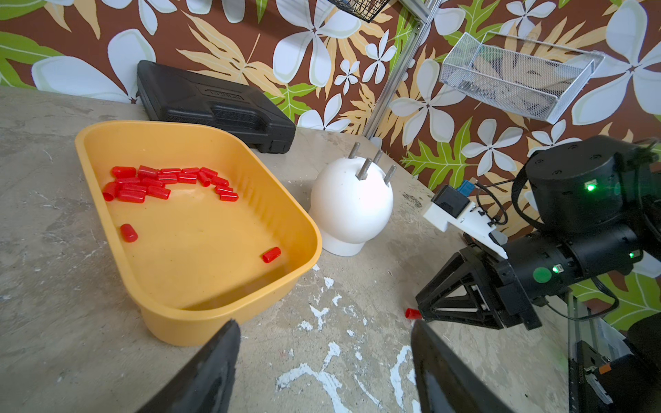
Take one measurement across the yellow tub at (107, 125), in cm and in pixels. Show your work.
Actual size: about 17.3 cm
Edge pixels: (112, 254), (268, 169)
Apparent size = sqrt((268 - 112)^2 + (254 - 169)^2) = 178 px
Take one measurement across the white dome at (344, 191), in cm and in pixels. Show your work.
Actual size: about 11.0 cm
Edge pixels: (323, 169), (381, 230)
Apparent size = sqrt((381 - 323)^2 + (230 - 169)^2) = 84 px
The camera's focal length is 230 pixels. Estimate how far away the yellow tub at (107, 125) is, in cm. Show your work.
Depth = focal length * actual size / apparent size = 230 * 17.3 / 178 = 22.4 cm
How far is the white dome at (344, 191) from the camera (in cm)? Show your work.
Depth = focal length * actual size / apparent size = 230 * 11.0 / 84 = 30.1 cm
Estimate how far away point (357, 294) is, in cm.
29.5
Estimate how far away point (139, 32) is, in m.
0.39
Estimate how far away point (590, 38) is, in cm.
50.4
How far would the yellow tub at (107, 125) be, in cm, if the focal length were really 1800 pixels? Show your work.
Depth = focal length * actual size / apparent size = 1800 * 17.3 / 178 = 174.9 cm
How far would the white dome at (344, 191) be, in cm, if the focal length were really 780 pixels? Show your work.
Depth = focal length * actual size / apparent size = 780 * 11.0 / 84 = 102.1 cm
